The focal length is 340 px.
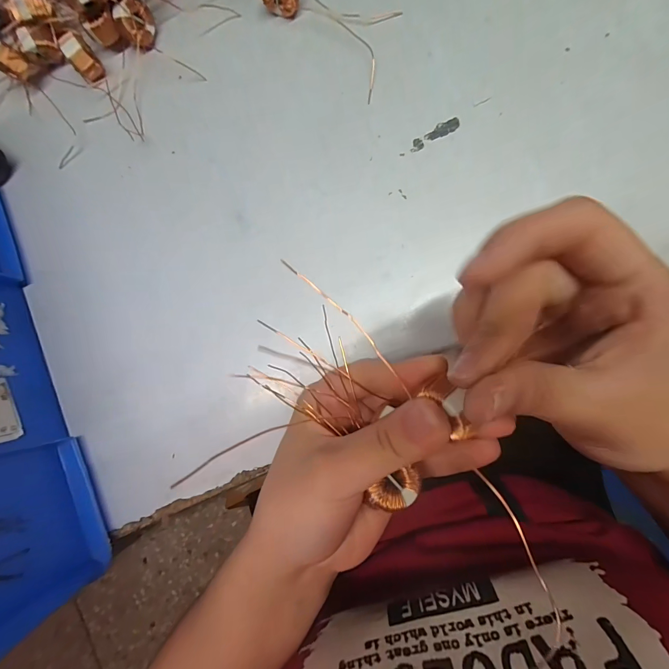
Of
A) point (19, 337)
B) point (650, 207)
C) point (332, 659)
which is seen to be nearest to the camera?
point (332, 659)

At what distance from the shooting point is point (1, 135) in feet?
0.825

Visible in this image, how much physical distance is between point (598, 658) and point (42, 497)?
28.9 cm

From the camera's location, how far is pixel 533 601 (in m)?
0.164

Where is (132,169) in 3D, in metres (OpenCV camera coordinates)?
(-0.143, -0.117, 0.238)

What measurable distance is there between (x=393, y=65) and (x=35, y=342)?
1.007 feet

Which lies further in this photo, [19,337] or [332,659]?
[19,337]

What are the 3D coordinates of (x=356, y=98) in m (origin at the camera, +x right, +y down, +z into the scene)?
(0.015, -0.155, 0.221)

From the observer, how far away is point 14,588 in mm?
166

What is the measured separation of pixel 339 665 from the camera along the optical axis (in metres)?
0.163

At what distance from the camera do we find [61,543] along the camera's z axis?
0.195m

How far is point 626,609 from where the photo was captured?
0.488 ft

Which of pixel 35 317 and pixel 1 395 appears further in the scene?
pixel 35 317

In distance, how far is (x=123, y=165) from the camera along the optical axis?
239mm

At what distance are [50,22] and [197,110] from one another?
11.0 centimetres

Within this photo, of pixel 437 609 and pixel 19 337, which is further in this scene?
pixel 19 337

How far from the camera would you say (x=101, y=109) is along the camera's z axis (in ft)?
0.788

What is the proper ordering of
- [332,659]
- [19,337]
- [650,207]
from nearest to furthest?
[332,659]
[650,207]
[19,337]

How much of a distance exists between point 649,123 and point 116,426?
380 mm

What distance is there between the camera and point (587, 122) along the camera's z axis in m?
0.199

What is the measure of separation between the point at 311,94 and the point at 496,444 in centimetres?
23.8

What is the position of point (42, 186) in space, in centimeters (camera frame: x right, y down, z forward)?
(-21.2, -10.8, 24.4)

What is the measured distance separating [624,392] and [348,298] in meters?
0.141
